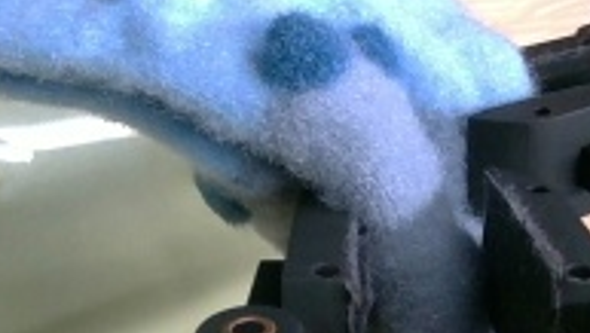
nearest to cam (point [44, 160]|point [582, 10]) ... Point [44, 160].
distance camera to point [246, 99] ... 3.6 inches.
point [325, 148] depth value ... 3.6 inches.
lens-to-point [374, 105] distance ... 3.7 inches.
